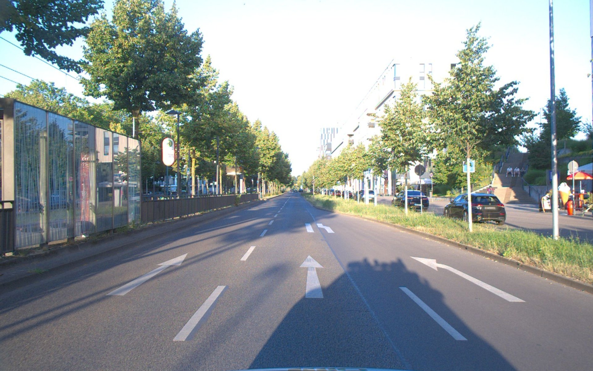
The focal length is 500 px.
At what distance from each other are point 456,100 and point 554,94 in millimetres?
5196

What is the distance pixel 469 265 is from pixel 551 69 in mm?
5799

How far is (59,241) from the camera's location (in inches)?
419

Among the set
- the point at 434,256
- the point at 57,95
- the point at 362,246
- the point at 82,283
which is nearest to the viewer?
the point at 82,283

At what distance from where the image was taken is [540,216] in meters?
27.8

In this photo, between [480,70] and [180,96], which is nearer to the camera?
[180,96]

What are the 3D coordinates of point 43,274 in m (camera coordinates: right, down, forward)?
(-4.31, 1.47, 8.36)

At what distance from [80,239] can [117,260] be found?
5.97ft

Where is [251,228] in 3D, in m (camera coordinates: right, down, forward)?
(-2.11, 1.83, 21.07)

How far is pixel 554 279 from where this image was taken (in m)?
9.19

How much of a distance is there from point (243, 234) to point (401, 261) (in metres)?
7.76

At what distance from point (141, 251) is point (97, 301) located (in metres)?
5.73

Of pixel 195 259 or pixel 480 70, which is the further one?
pixel 480 70

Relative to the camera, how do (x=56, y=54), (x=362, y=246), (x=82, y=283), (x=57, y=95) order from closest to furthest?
(x=82, y=283) → (x=56, y=54) → (x=362, y=246) → (x=57, y=95)

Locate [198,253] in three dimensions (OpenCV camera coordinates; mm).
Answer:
(-2530, 1653, 12224)

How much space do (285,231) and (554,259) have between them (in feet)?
36.5

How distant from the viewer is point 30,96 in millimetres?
65002

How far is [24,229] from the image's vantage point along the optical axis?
31.1 feet

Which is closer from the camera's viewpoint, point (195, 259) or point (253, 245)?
point (195, 259)

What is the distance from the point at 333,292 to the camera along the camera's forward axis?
783 centimetres

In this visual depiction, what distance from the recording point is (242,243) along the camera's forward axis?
48.7 ft

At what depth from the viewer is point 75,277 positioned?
8860mm

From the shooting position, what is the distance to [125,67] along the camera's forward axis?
1653 centimetres
